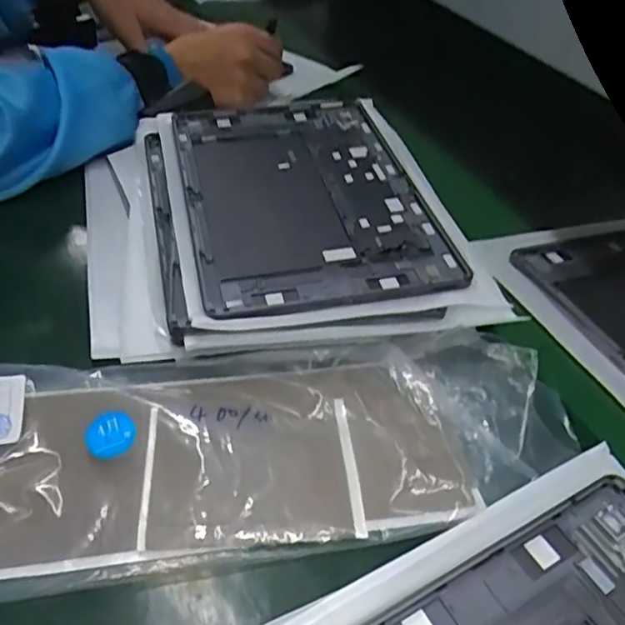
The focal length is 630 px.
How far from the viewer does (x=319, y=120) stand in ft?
1.78

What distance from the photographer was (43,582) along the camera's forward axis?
0.926ft

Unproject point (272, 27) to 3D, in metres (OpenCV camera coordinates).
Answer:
(-0.041, -0.288, 0.634)

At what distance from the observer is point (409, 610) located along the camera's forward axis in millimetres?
259

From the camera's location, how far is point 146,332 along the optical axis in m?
0.37

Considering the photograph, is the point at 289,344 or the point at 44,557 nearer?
the point at 44,557

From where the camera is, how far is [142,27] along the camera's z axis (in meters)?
0.72

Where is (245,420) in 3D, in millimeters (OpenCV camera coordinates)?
(-36, 58, 336)

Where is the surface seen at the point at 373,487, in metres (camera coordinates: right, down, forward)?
(0.032, 0.092, 0.329)

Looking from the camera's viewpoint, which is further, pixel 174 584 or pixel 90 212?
pixel 90 212

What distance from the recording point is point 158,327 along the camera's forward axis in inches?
14.17

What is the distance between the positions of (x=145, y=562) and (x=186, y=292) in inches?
6.00

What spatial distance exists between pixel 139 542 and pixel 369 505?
0.375ft

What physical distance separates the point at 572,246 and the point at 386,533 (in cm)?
33.6

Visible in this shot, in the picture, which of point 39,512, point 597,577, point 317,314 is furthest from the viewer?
point 317,314

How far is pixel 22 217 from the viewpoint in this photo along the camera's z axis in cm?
50.5

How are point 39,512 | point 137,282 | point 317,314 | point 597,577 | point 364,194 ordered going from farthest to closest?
1. point 364,194
2. point 137,282
3. point 317,314
4. point 39,512
5. point 597,577

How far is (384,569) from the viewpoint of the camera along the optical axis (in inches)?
10.49

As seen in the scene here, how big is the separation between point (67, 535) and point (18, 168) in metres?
0.33

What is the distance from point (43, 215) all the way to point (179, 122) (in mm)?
134

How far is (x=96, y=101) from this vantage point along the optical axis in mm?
529

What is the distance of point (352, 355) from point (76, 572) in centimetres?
18.9

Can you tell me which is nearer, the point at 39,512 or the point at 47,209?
the point at 39,512
